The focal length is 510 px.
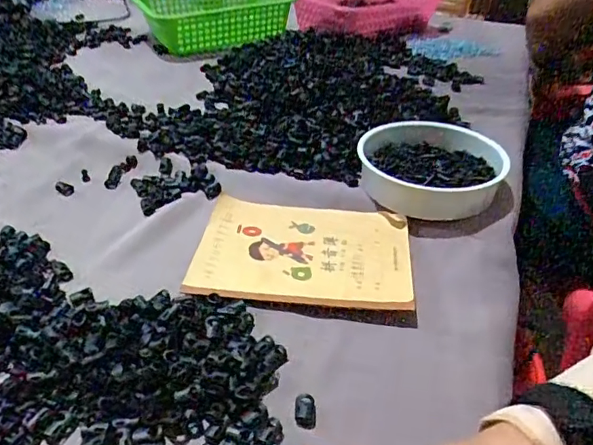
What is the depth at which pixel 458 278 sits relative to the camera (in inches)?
19.45

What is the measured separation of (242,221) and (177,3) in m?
0.717

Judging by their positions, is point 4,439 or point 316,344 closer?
point 4,439

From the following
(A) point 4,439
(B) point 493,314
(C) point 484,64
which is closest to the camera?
(A) point 4,439

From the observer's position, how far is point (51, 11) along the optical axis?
1.167 metres

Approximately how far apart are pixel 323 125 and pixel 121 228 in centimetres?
27.3

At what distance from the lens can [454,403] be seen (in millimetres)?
404

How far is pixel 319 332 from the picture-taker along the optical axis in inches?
17.07

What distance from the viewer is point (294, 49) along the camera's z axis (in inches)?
34.98

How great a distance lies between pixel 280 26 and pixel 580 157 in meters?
0.590

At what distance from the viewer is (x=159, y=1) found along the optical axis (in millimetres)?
1055

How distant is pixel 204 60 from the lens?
0.906 metres

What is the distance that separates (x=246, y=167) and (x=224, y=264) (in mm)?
175

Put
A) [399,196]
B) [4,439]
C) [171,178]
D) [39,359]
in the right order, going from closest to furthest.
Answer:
[4,439] < [39,359] < [399,196] < [171,178]

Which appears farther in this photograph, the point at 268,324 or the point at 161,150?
the point at 161,150

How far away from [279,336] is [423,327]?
131mm

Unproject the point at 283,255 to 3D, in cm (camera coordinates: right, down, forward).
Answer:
(-1.3, 3.2, 49.8)

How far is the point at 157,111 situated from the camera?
726 mm

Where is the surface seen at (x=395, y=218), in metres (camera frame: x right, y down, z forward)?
(0.105, -0.004, 0.539)

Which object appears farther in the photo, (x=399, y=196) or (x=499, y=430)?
(x=399, y=196)

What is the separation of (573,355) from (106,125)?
78.4 centimetres

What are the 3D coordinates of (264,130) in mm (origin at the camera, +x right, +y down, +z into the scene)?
(-41, -119, 657)

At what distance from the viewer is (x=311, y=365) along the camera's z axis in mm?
410
